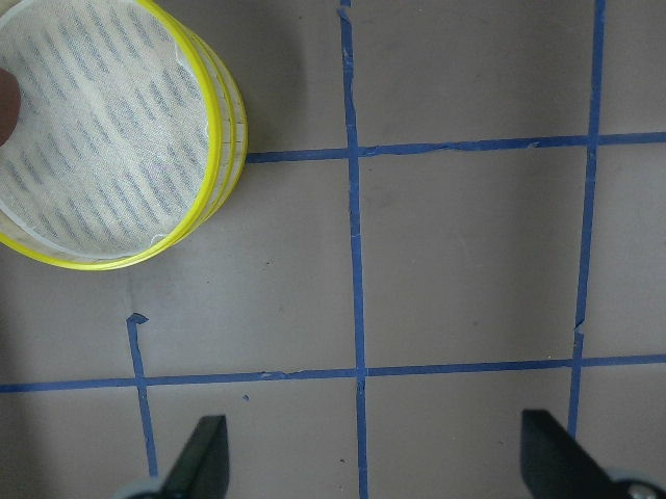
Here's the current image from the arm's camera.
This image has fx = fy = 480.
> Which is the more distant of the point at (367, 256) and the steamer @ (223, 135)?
the point at (367, 256)
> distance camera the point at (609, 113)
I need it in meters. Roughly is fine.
roughly 0.47 m
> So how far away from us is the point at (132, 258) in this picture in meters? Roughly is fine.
roughly 0.38 m
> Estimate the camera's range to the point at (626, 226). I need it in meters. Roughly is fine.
roughly 0.49 m
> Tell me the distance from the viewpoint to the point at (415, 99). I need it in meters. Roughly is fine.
roughly 0.47 m
